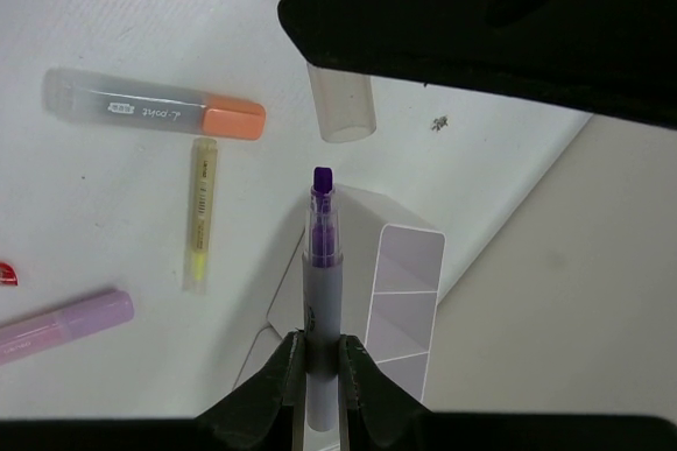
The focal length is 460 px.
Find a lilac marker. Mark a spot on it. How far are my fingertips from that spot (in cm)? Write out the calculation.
Where the fingertips would meet: at (321, 342), depth ≈ 14.9 cm
Lilac marker: at (5, 344), depth ≈ 26.8 cm
Ahead = object depth - fingertip depth = 26.8 - 14.9 = 11.9 cm
Right of the fingertips ≈ -18.6 cm
Down from the fingertips ≈ 1.9 cm
Total distance = √(ahead² + right² + down²) = √(11.9² + (-18.6)² + 1.9²) = 22.2 cm
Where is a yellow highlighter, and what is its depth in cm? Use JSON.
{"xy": [204, 146], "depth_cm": 28.2}
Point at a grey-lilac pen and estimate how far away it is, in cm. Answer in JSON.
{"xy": [323, 256], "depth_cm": 11.6}
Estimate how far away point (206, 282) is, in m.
0.355
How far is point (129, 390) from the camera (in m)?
0.371
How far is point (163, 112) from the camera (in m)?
0.247
